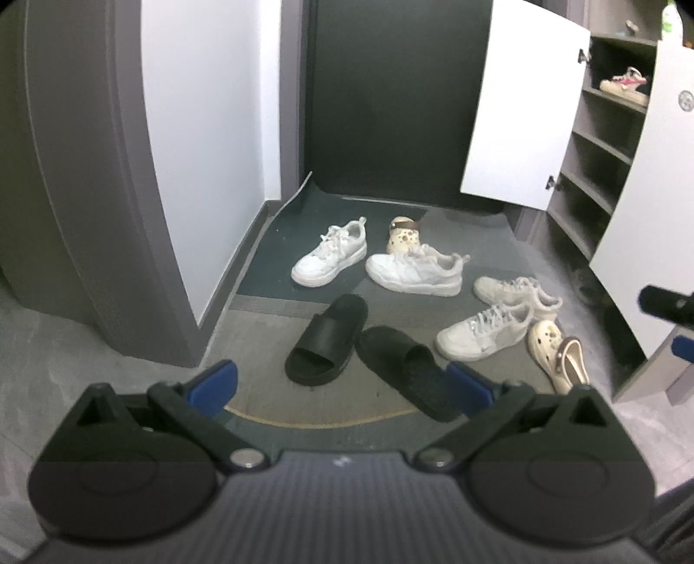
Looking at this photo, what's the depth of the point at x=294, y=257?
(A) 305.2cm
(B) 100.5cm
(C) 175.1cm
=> B
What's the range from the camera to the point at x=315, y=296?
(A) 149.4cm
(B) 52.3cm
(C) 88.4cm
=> C
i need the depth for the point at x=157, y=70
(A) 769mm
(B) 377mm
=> B
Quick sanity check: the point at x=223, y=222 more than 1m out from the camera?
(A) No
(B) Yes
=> A
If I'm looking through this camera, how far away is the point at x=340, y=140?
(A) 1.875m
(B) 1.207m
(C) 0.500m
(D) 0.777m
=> B
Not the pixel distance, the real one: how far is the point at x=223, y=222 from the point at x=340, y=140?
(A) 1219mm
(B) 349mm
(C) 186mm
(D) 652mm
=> D
